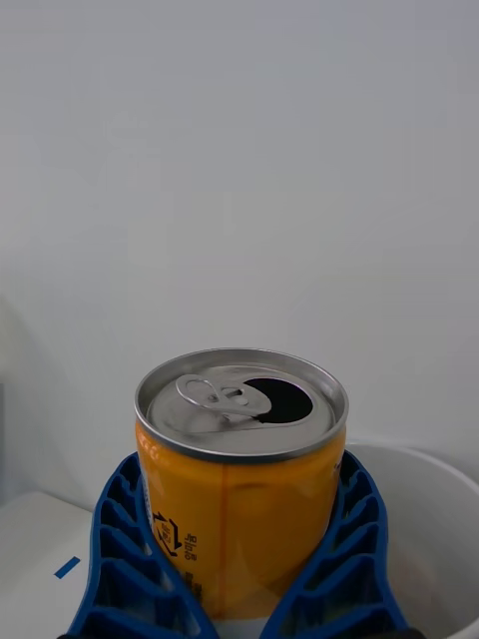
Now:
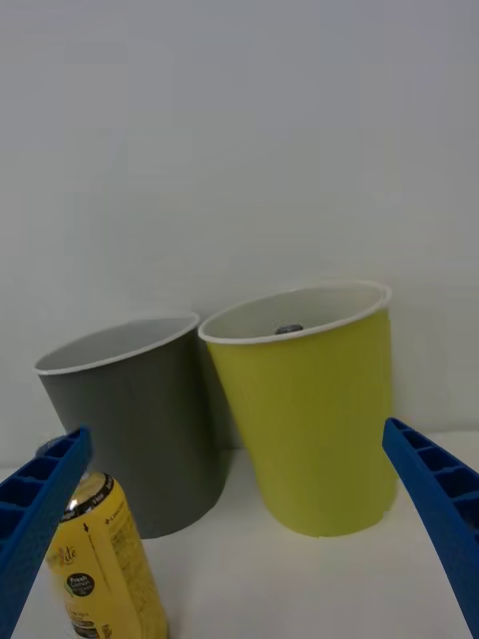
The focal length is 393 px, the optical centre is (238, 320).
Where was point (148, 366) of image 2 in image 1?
out of view
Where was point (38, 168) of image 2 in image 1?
[246, 206]
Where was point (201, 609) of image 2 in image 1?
out of view
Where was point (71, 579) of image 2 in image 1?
out of view
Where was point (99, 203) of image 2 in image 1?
[331, 269]
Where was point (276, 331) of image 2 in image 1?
out of view
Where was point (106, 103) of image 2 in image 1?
[377, 115]
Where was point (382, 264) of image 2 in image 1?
out of view
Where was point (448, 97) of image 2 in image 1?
out of view
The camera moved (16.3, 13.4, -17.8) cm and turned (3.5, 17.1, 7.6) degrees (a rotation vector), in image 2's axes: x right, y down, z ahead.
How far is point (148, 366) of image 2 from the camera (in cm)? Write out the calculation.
Match in image 1: out of view, so can't triangulate
Depth by eye ≈ 40.1 cm
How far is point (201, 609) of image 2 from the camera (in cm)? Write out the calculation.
Match in image 1: out of view, so can't triangulate
Depth by eye ≈ 35.4 cm
